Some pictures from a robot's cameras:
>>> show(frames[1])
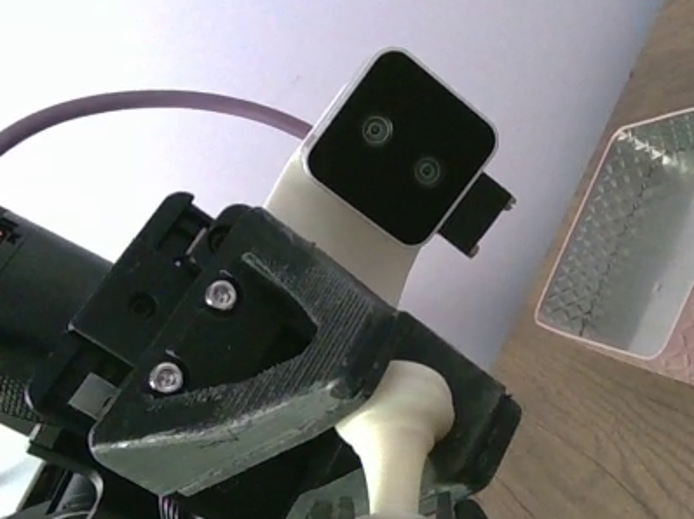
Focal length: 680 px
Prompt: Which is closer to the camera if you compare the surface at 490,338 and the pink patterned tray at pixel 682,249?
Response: pink patterned tray at pixel 682,249

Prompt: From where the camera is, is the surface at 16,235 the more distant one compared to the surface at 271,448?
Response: Yes.

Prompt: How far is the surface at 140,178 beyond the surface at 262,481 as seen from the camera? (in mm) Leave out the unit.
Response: 521

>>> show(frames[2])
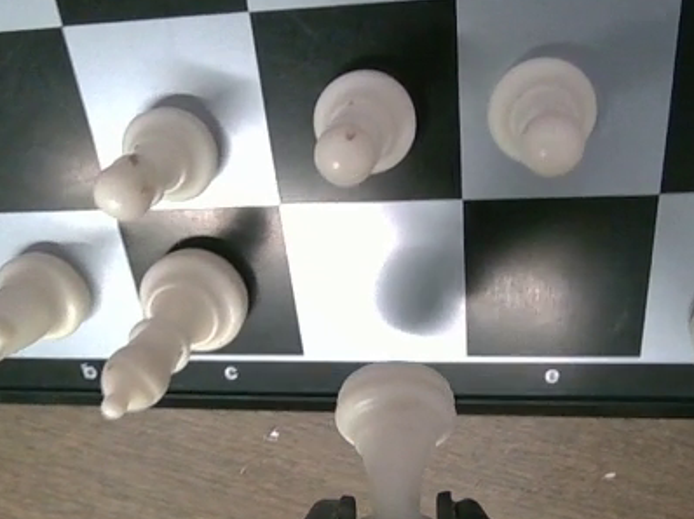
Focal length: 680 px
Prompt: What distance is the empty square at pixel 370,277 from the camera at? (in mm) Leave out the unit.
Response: 123

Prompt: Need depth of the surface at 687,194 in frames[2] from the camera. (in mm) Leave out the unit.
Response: 106

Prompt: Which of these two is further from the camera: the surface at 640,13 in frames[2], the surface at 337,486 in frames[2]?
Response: surface at 337,486 in frames[2]

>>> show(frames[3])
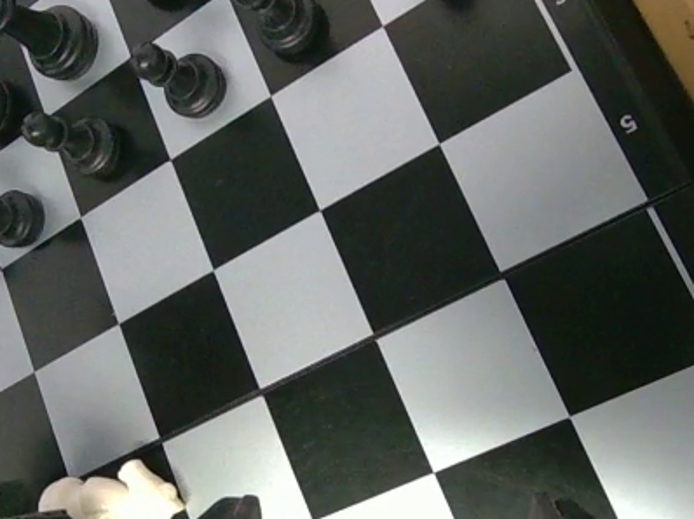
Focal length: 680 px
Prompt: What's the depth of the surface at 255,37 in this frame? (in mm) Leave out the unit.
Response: 171

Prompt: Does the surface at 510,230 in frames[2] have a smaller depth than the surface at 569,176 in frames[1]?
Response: Yes.

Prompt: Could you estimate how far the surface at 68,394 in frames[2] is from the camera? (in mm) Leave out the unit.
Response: 149

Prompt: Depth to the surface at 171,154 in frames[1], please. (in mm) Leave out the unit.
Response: 685

